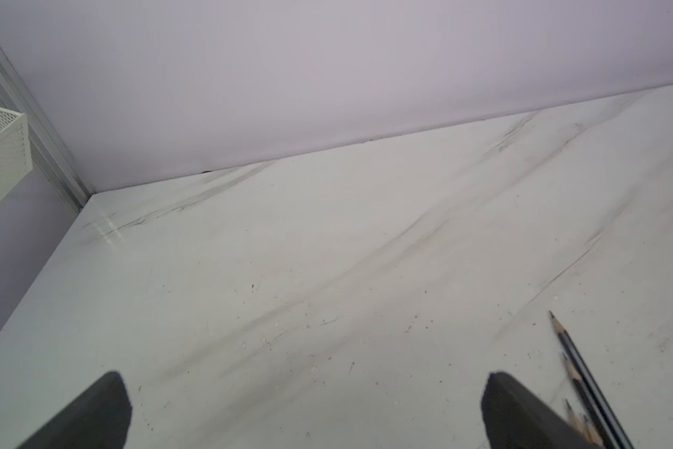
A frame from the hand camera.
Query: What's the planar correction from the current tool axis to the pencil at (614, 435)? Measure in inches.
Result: 7.5 to the right, 5.6 down
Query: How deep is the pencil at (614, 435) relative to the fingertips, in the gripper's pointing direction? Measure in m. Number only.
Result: 0.073
